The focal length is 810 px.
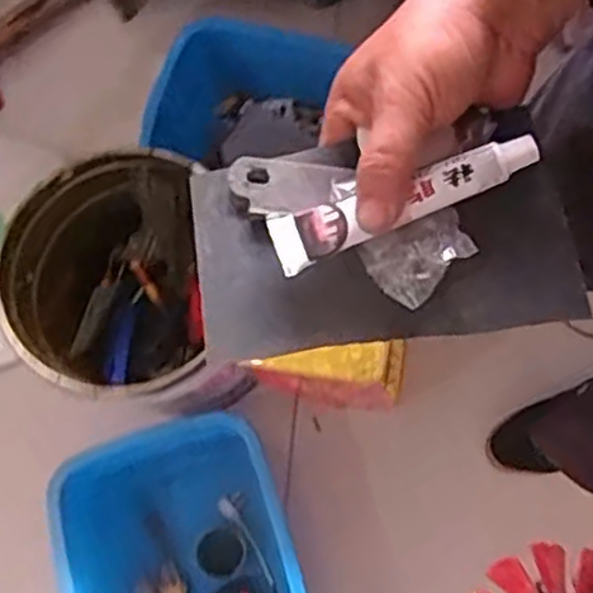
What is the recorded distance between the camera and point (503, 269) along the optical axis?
374mm

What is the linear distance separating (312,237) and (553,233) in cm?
11.4

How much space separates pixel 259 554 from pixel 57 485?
29.7 centimetres

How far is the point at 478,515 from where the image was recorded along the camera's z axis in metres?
1.217

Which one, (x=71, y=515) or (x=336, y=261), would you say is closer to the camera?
(x=336, y=261)

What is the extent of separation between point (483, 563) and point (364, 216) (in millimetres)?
958

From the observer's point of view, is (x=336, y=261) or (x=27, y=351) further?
(x=27, y=351)

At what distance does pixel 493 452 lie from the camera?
118.7 centimetres

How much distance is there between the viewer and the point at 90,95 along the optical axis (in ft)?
4.684

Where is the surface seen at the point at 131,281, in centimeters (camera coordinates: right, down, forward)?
(-22.7, -2.1, 116.1)

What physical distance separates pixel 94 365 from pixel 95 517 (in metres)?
0.195

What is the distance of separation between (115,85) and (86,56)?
6.5 centimetres

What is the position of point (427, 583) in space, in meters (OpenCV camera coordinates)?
(0.193, 0.418, 1.180)

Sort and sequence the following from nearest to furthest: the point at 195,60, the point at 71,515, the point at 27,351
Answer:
the point at 27,351 < the point at 71,515 < the point at 195,60

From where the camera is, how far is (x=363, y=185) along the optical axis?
35.6 cm

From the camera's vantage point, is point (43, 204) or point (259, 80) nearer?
point (43, 204)

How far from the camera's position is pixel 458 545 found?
1199mm

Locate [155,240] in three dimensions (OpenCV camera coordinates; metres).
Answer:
(-0.197, -0.080, 1.175)

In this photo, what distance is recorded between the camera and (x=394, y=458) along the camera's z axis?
4.114 feet

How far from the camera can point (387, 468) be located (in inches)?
49.19

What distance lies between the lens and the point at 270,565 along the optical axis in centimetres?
116.0

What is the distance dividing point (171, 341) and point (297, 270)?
0.778 metres

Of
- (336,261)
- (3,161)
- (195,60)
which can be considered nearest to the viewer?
(336,261)
